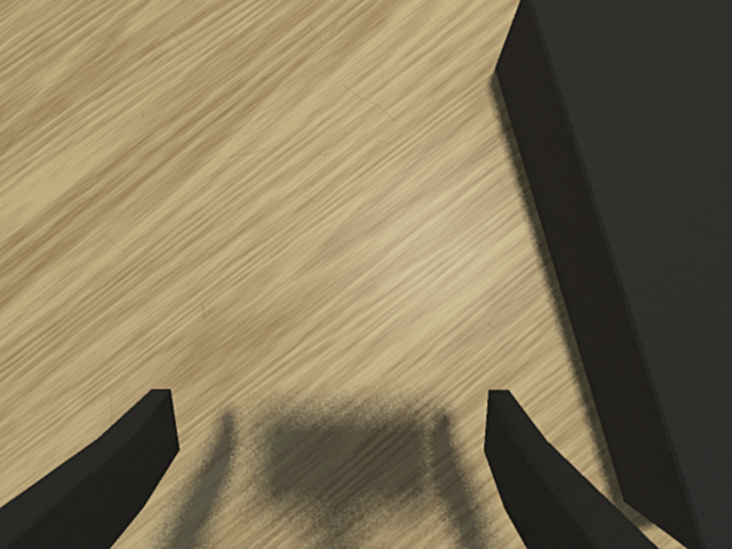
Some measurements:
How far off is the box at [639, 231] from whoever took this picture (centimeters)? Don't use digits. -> twelve centimetres
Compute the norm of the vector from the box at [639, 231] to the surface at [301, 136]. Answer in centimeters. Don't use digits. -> twelve centimetres
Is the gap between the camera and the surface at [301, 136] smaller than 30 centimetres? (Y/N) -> Y
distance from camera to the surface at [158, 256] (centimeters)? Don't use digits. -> seventeen centimetres
